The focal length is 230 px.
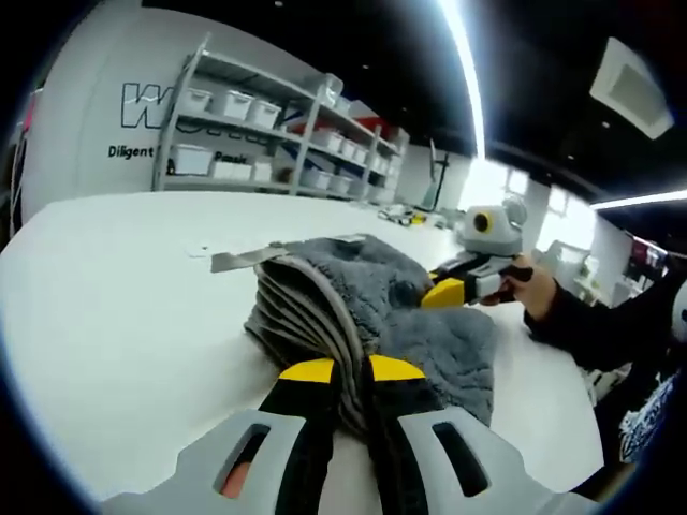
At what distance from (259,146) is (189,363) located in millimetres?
2920

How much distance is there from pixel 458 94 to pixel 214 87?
3416 millimetres

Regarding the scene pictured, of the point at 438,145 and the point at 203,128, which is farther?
the point at 438,145

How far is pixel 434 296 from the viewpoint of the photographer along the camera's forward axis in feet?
0.68

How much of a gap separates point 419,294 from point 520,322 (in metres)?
0.30

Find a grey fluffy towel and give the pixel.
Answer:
(364, 296)

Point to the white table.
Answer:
[117,311]

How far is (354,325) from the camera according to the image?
10.9 cm

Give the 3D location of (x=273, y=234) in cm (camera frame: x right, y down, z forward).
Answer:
(-15.1, -4.4, 44.8)

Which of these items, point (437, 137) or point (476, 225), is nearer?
point (476, 225)

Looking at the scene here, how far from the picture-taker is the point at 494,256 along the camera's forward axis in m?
0.25

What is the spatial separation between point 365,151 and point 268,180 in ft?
5.40

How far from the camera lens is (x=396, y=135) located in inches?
171.65

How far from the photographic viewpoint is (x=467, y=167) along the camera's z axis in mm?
4822

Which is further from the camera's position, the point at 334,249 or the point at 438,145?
the point at 438,145

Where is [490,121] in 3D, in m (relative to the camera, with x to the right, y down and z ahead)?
(2.691, -2.532, 3.107)

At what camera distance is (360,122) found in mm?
3787

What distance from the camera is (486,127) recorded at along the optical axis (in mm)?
3366

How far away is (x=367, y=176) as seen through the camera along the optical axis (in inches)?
136.52
